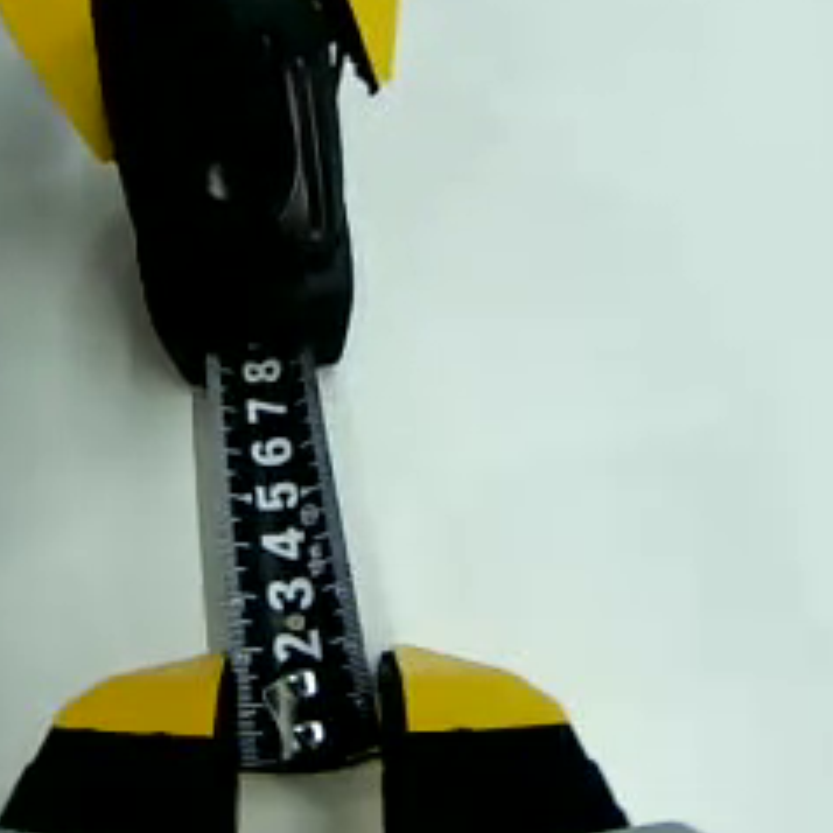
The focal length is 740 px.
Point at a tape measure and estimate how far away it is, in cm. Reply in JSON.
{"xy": [299, 659], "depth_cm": 11.4}
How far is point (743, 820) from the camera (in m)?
0.098
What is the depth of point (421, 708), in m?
0.087
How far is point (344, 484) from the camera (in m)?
0.151
